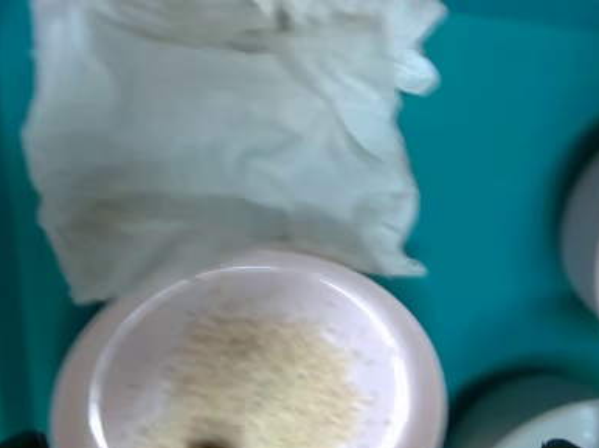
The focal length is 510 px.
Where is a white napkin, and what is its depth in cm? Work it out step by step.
Position in the image: (213, 138)
Edges: (27, 151), (404, 151)
Size in pixels = 404 - 27 = 377 px
Actual size: about 15.0 cm
Distance from the camera = focal length * actual size / size in pixels = 510 * 15.0 / 377 = 20.3 cm
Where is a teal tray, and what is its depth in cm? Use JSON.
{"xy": [565, 68], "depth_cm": 22.2}
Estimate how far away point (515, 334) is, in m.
0.267
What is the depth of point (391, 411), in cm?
25.6
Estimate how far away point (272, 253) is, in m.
0.214
